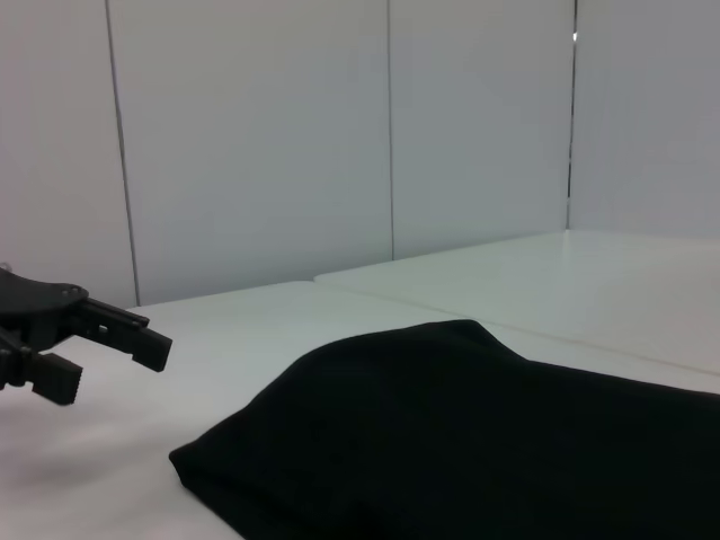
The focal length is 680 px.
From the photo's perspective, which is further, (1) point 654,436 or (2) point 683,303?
(2) point 683,303

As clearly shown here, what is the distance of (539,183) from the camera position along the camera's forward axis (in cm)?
120.4

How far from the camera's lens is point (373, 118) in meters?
1.00

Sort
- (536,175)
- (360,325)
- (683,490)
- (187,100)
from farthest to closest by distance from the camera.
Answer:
(536,175) > (187,100) > (360,325) > (683,490)

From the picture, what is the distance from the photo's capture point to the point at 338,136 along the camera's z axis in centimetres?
96.9

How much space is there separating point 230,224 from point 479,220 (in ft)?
1.46

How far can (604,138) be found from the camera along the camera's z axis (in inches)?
46.08

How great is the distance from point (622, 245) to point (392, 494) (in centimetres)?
86.8

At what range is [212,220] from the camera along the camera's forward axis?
0.88 m

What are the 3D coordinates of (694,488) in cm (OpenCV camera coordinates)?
(16.0, 10.5, 32.9)

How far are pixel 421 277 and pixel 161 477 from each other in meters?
0.56

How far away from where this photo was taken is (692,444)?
375mm

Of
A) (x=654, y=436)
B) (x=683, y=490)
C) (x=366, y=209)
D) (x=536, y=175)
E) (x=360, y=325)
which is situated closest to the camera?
(x=683, y=490)

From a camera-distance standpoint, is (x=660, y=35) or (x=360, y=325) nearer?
(x=360, y=325)

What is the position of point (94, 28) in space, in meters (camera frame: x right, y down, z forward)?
(-0.298, -0.271, 0.776)

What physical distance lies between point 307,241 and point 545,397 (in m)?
0.57

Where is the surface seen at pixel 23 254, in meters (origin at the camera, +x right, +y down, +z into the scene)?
(-0.374, -0.018, 0.770)

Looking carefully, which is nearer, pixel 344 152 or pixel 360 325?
pixel 360 325

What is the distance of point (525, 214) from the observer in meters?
1.20

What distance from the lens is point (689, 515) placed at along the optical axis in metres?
0.30

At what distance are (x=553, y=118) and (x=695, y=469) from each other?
93.9cm

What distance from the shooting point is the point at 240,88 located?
87.9 cm

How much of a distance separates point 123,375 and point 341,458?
255mm
